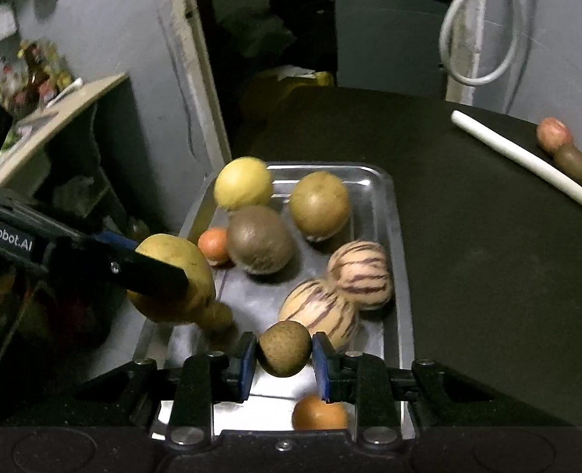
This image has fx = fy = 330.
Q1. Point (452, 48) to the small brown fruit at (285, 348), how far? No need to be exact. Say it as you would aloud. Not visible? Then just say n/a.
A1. eighty-six centimetres

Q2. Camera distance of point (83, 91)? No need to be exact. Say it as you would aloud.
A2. eighty-five centimetres

